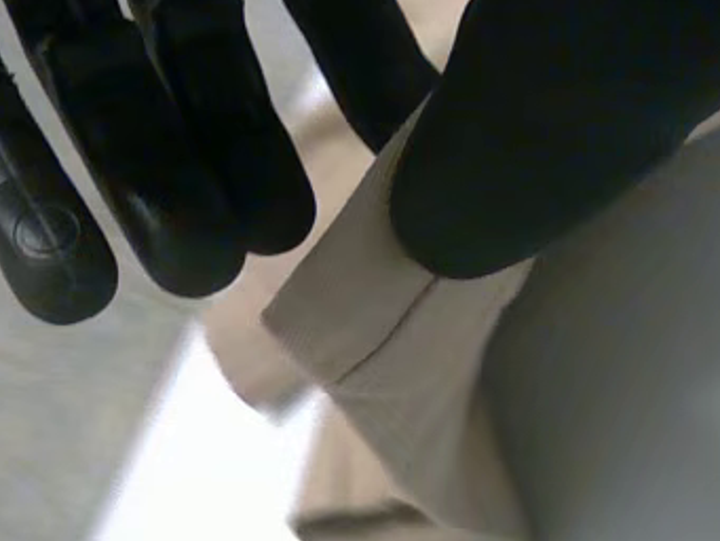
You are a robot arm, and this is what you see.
When the spot at x=157, y=372 and the spot at x=269, y=487 are compared by distance to the camera, the closer is the spot at x=269, y=487.
The camera's distance to the spot at x=212, y=525 comes out to 46 centimeters.
The spot at x=36, y=497 and the spot at x=62, y=394 sit about 8 centimeters from each other.
Judging by eye, the spot at x=36, y=497 is 63 centimeters from the camera.
